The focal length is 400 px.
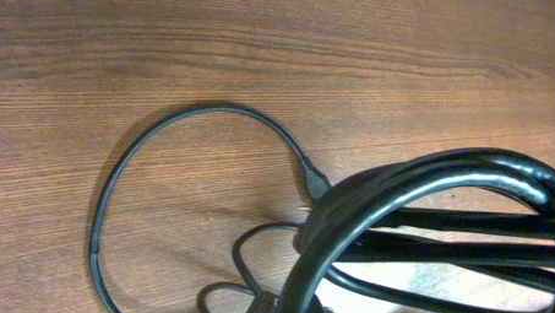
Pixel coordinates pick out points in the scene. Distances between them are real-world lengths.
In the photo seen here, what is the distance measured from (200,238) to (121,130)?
0.318 feet

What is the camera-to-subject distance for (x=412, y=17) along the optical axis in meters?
0.423

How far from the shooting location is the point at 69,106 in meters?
0.269

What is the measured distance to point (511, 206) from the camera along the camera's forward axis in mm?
487

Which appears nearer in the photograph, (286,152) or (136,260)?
(136,260)

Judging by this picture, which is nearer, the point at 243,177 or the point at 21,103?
the point at 21,103

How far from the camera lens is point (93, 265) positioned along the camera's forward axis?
0.267 m

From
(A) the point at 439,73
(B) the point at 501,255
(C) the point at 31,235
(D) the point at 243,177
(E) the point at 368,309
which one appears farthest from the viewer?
(A) the point at 439,73

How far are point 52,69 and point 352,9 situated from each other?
0.865 feet

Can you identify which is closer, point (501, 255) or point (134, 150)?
point (501, 255)

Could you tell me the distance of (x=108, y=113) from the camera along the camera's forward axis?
0.280 meters

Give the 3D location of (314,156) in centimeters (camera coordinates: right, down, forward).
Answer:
(3.3, 0.0, 35.6)

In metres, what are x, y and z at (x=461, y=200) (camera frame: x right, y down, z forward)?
(0.211, 0.050, 0.444)

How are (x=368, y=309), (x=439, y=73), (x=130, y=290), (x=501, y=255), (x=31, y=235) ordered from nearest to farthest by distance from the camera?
(x=501, y=255)
(x=31, y=235)
(x=130, y=290)
(x=368, y=309)
(x=439, y=73)

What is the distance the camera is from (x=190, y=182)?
30.3cm

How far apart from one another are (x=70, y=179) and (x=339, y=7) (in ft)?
0.898

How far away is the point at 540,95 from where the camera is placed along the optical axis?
0.532 m

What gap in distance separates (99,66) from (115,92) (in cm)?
2.0

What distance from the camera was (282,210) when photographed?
0.338 m

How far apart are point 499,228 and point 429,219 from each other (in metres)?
0.017

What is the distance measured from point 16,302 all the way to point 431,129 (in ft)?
1.294

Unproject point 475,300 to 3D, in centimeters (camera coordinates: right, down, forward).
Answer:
(23.3, 16.8, 44.9)

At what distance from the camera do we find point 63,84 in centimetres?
26.8
